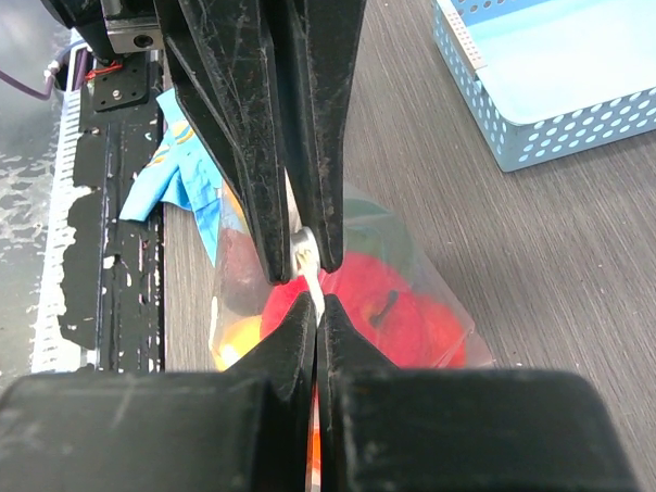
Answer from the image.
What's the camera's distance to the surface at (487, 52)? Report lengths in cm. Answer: Somewhere near 45.6 cm.
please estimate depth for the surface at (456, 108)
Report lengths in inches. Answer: 17.1 in, roughly.
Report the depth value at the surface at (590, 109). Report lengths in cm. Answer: The camera is 32.6 cm from the surface at (590, 109).
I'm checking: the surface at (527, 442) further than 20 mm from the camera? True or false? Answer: True.
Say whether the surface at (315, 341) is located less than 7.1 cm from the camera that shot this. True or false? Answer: False.
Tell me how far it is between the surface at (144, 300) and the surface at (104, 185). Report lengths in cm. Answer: The distance is about 15.4 cm.
